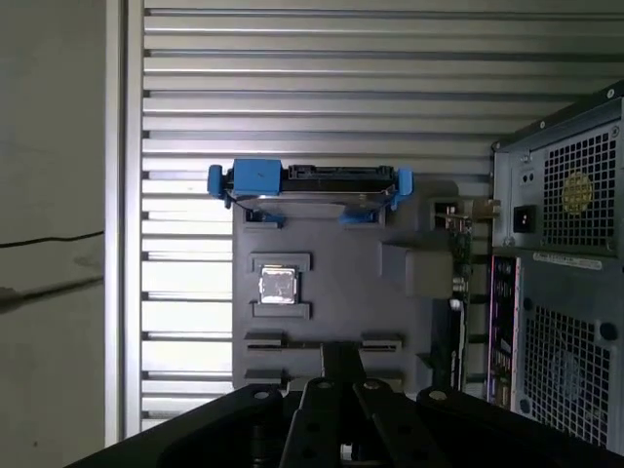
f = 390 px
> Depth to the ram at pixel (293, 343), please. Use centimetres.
36.8 centimetres
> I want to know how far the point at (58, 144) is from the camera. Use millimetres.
1190 millimetres
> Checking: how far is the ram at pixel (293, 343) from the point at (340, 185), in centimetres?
19.9 centimetres
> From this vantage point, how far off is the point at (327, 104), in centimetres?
37.5 centimetres
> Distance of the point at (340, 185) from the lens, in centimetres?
22.2 centimetres
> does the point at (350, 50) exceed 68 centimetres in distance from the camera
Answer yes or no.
no
